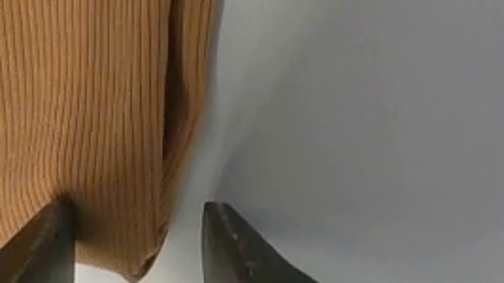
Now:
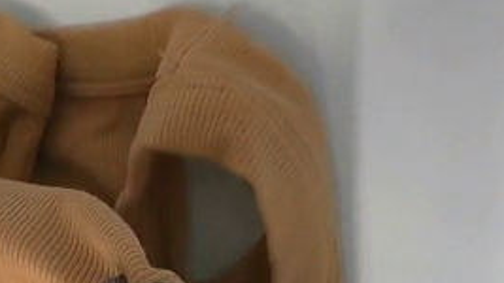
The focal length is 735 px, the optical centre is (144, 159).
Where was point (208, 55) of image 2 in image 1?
out of view
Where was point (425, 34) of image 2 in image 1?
out of view
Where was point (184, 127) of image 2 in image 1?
out of view
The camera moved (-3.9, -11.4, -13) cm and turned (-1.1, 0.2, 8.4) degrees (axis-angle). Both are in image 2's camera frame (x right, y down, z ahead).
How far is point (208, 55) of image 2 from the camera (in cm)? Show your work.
Match in image 1: out of view, so can't triangulate
Estimated depth ≈ 21.5 cm
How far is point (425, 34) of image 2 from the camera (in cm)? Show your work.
Match in image 1: out of view, so can't triangulate
Estimated depth ≈ 20.5 cm
